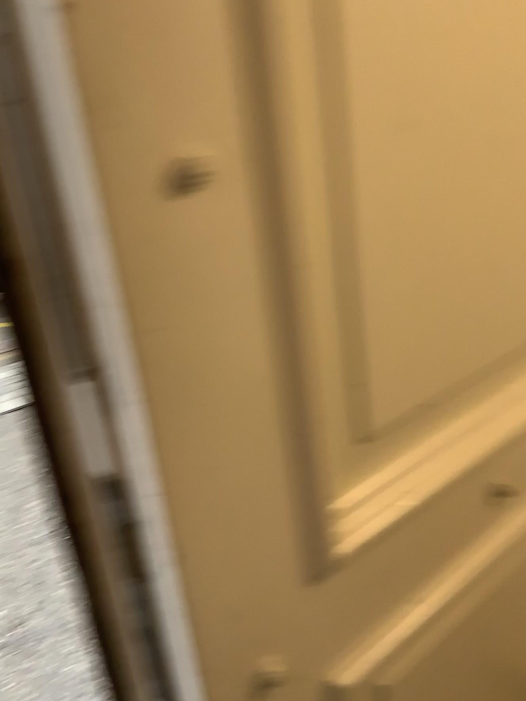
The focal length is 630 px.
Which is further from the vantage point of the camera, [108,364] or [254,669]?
[254,669]

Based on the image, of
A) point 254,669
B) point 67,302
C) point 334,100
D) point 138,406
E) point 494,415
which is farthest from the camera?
point 494,415

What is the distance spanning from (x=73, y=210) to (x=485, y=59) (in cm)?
38

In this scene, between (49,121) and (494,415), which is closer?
(49,121)

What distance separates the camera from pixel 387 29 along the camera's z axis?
554 mm

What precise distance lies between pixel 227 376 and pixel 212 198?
13cm

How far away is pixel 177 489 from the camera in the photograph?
0.46 metres

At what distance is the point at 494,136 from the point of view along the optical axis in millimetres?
531

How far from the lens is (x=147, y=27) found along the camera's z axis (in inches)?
14.6

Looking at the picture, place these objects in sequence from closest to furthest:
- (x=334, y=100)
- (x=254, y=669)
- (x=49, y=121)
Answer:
(x=49, y=121) → (x=334, y=100) → (x=254, y=669)

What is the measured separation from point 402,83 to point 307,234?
0.72ft

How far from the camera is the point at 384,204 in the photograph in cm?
57

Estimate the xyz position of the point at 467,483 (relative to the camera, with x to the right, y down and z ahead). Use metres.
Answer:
(0.20, 0.13, 0.61)

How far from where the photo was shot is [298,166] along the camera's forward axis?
47 centimetres

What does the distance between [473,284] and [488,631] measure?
1.55 feet

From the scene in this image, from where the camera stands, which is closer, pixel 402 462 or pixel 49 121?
pixel 49 121

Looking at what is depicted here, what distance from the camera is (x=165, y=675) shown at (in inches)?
21.1

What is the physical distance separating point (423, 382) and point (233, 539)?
27 cm

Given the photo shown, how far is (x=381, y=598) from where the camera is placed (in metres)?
0.68

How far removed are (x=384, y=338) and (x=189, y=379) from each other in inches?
12.0

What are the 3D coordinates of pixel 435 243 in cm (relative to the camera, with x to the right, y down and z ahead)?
(16, -10, 58)

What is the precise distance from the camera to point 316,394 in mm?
489

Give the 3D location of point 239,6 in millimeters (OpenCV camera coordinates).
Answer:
(-17, -254, 456)
